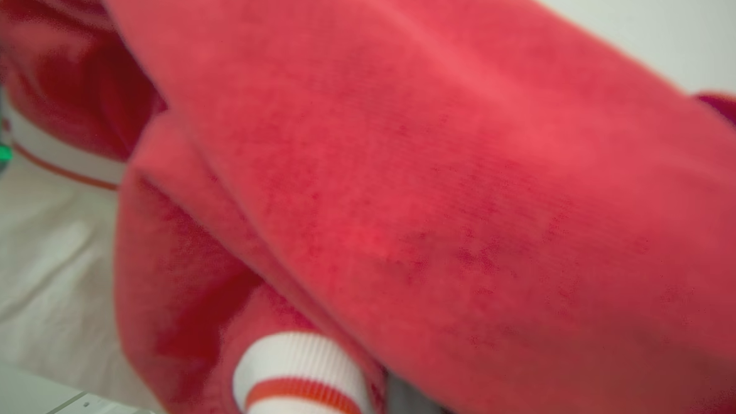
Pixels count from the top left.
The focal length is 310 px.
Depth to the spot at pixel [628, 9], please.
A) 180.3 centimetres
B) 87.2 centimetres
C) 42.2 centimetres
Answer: C
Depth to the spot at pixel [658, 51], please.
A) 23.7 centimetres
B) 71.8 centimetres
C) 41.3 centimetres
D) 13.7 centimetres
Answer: C
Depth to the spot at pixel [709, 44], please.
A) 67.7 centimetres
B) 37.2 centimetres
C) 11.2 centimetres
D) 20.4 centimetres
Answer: B
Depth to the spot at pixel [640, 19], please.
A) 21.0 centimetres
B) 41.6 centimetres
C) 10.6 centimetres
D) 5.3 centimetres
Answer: B
